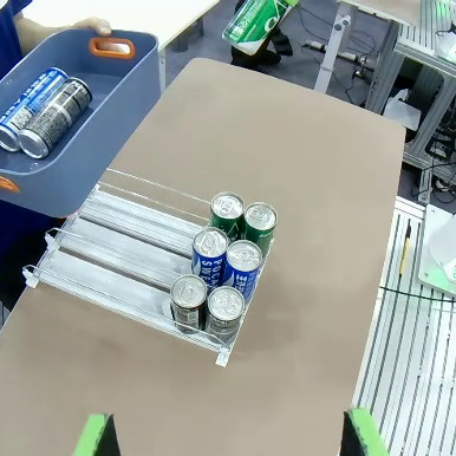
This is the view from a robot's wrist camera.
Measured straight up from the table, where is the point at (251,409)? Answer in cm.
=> 0.0 cm
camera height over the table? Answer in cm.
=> 66.2 cm
